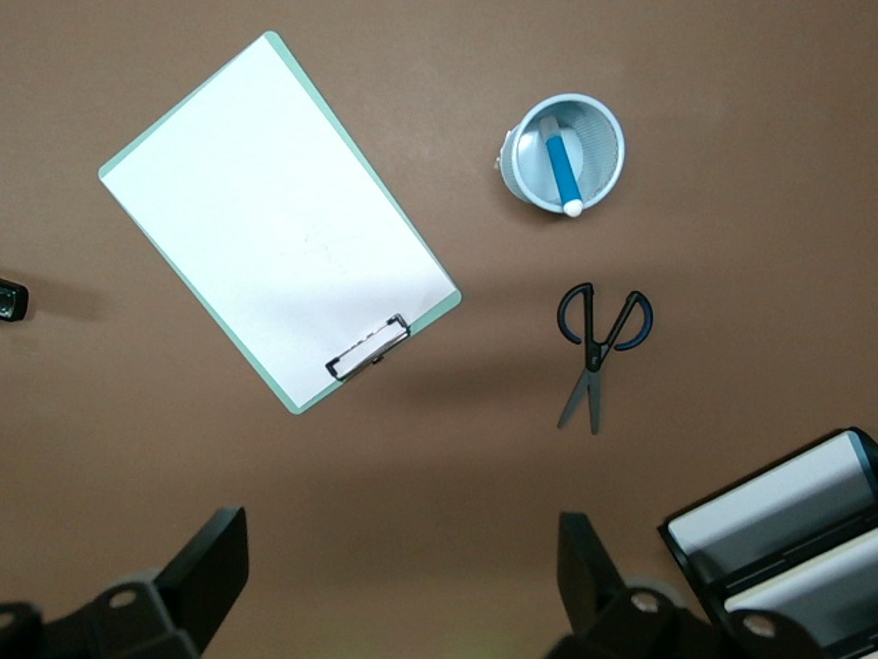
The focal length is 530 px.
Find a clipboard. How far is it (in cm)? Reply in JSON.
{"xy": [251, 188], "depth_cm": 51.5}
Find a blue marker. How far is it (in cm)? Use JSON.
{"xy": [550, 131], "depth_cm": 47.3}
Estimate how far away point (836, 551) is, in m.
0.476
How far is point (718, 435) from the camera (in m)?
0.577
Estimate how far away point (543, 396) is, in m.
0.567
